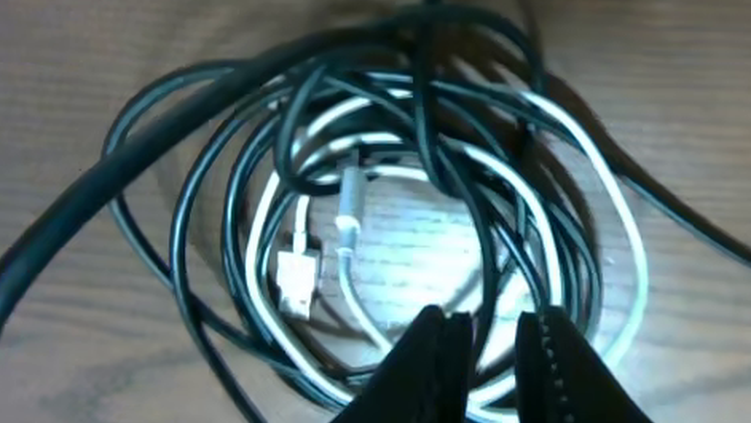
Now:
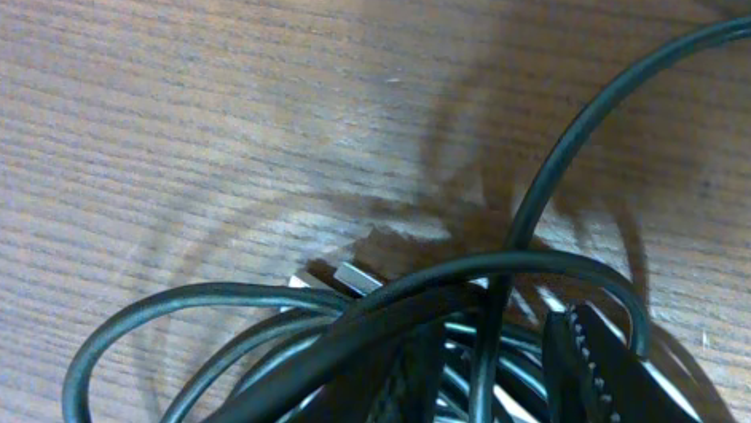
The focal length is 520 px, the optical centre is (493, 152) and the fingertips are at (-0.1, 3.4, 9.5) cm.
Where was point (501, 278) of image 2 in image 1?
[424, 28]
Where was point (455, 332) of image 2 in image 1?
[392, 81]
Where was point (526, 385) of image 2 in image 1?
[463, 120]
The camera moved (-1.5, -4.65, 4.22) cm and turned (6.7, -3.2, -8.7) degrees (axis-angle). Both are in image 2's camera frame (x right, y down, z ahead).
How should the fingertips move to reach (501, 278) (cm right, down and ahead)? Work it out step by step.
In image 1: (424, 28)
Lens distortion: small
Corrected for the turn = (424, 28) rotated by (-6.7, 3.2, 8.7) degrees = (469, 85)
Parallax in y = 85 - 278 = -193 px
Pixels from centre = 85 - 152 = -67 px
Depth = (focal length * move down - pixels from centre * move ahead) / parallax = (520 * (-4.65) - (-67) * 4.22) / (-193) = (-2418 - (-282.74)) / (-193) = -2135.26 / (-193) = 11.1 cm
Right of the camera = (x - centre x) * depth / focal length = (501 - 493) * 11.1 / 520 = 0.2 cm
Down from the camera = (y - centre y) * depth / focal length = (278 - 152) * 11.1 / 520 = 2.7 cm
From the fingertips = (right, down, depth) - fingertips = (0.2, 2.7, 11.1) - (-0.1, 3.4, 9.5) = (0.3, -0.7, 1.6) cm
Is that point where the fingertips would close? no
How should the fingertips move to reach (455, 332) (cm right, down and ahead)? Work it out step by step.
In image 1: (392, 81)
Lens distortion: small
Corrected for the turn = (392, 81) rotated by (-6.7, 3.2, 8.7) degrees = (430, 130)
Parallax in y = 130 - 332 = -202 px
Pixels from centre = 130 - 152 = -22 px
Depth = (focal length * move down - pixels from centre * move ahead) / parallax = (520 * (-4.65) - (-22) * 4.22) / (-202) = (-2418 - (-92.84)) / (-202) = -2325.16 / (-202) = 11.5 cm
Right of the camera = (x - centre x) * depth / focal length = (455 - 493) * 11.5 / 520 = -0.8 cm
Down from the camera = (y - centre y) * depth / focal length = (332 - 152) * 11.5 / 520 = 4.0 cm
From the fingertips = (right, down, depth) - fingertips = (-0.8, 4.0, 11.5) - (-0.1, 3.4, 9.5) = (-0.7, 0.6, 2.0) cm
Is that point where the fingertips would close? maybe
